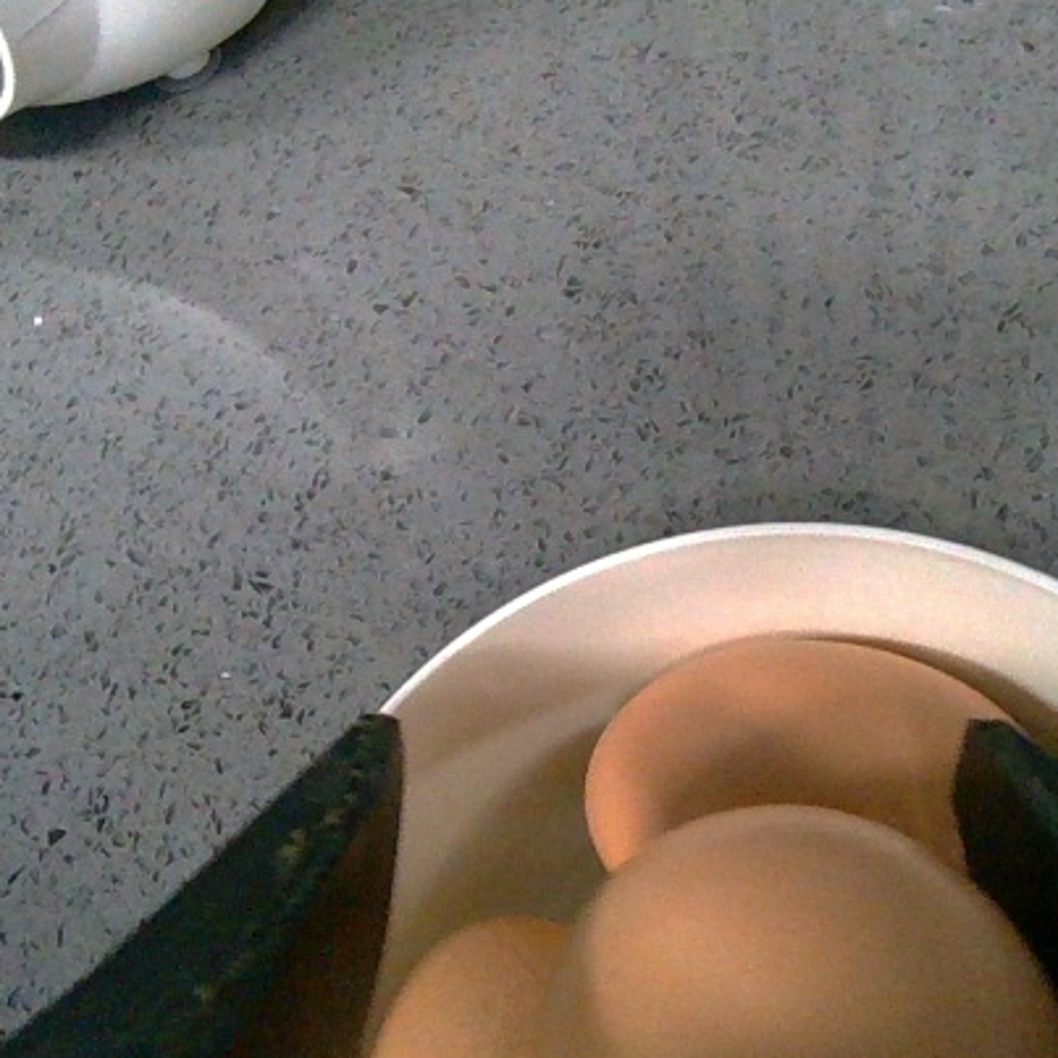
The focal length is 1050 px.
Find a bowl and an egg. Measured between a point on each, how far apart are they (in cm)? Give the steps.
Bowl: pixel (505, 712), depth ≈ 13.2 cm
Egg: pixel (783, 972), depth ≈ 7.7 cm
Offset in the image plane ≈ 2.6 cm
Depth offset = 13.2 − 7.7 = 5.5 cm
Distance = √(offset in the image plane² + depth offset²) = √(2.6² + 5.5²) = 6.1 cm
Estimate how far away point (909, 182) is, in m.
0.20
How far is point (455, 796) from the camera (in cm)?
13.1
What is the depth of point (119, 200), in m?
0.26
